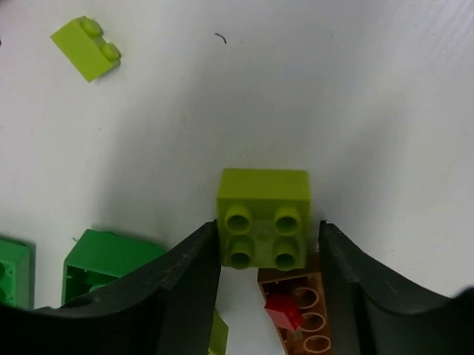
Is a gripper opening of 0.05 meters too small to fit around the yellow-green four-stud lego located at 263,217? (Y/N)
N

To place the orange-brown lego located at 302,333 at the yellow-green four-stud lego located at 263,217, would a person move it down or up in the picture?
up

